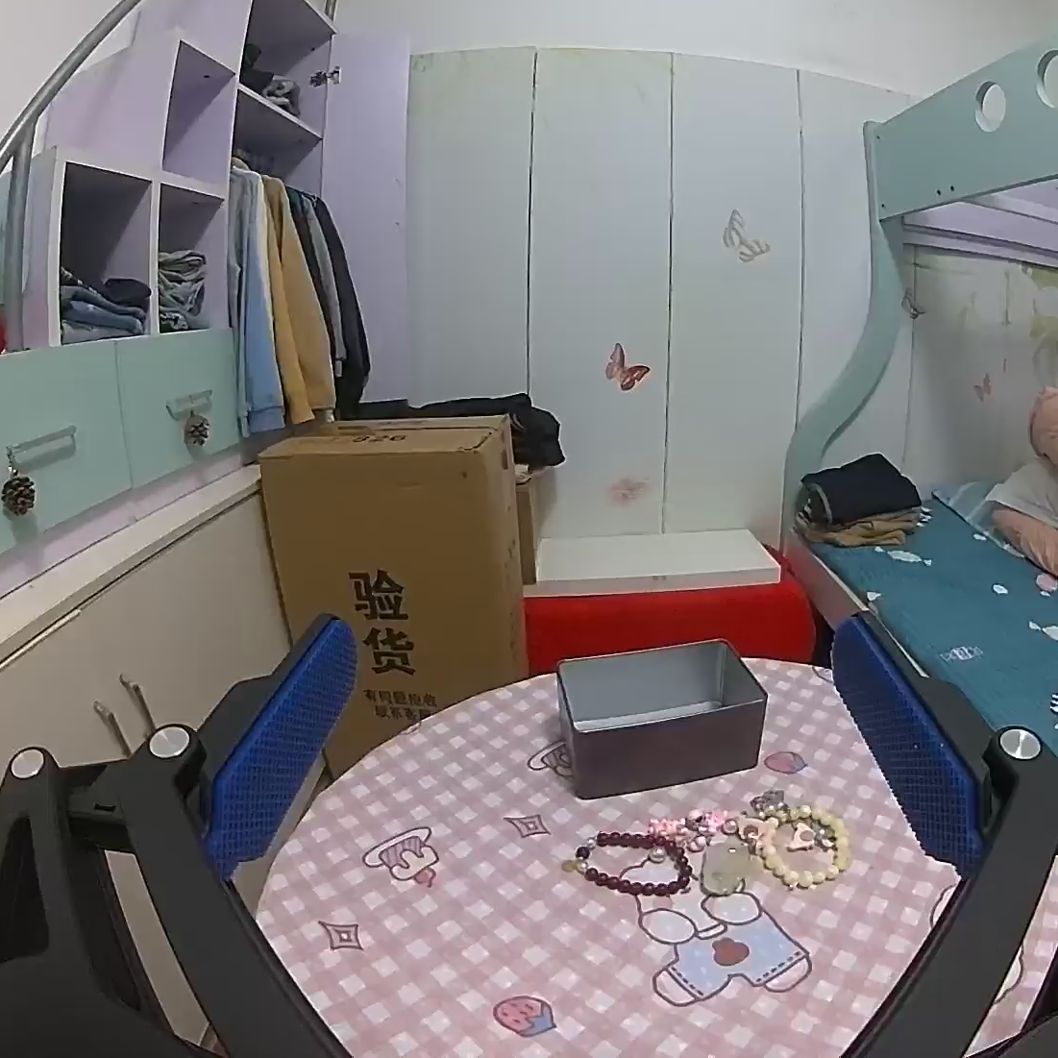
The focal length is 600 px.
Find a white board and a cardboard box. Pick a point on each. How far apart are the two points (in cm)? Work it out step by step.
White board: at (599, 106), depth ~ 151.9 cm
Cardboard box: at (391, 522), depth ~ 99.0 cm
Offset in the image plane ~ 118.3 cm
Depth offset = 151.9 - 99.0 = 52.9 cm
Straight-line distance = sqrt(offset in the image plane**2 + depth offset**2) = sqrt(118.3**2 + 52.9**2) = 129.6 cm
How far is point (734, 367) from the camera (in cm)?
170.8
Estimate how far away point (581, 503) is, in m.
1.78
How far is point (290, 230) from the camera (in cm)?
112.6
